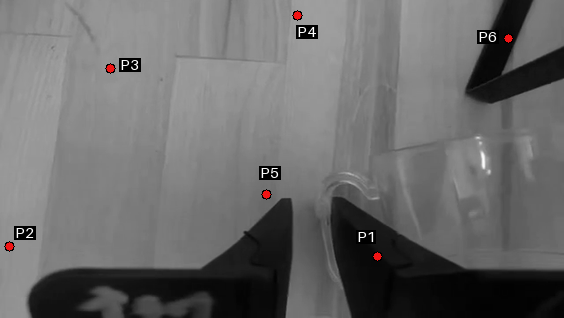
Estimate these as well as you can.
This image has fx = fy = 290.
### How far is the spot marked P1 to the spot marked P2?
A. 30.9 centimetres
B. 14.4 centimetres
B

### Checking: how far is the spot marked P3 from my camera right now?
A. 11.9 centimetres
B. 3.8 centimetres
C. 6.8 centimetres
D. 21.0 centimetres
A

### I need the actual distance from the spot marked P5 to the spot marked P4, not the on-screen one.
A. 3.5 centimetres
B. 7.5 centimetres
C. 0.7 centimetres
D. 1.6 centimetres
B

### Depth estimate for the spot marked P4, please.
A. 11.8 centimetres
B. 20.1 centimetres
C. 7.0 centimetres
A

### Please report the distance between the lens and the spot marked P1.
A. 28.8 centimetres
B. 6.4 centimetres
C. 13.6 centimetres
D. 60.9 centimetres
B

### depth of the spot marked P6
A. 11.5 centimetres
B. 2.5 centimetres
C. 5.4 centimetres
A

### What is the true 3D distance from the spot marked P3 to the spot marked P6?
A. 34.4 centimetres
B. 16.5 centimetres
B

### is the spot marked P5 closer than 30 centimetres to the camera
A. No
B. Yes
B

